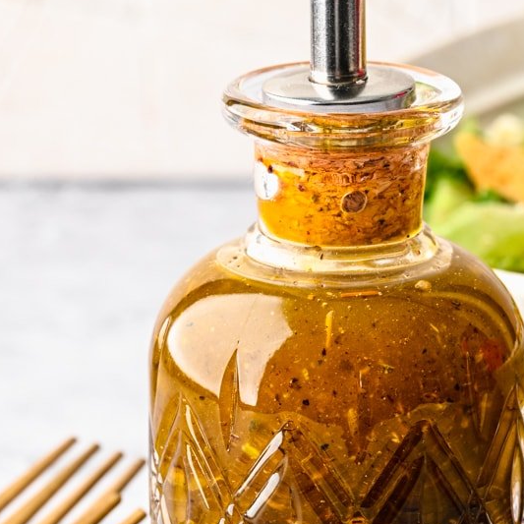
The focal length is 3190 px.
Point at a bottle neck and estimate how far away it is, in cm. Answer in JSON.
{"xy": [339, 195], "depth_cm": 54.4}
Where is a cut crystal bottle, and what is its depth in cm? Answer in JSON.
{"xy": [341, 453], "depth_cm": 53.5}
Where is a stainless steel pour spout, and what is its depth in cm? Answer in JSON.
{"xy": [338, 16], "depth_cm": 53.6}
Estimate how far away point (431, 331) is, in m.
0.540
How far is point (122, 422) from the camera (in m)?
0.812
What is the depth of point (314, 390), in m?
0.535
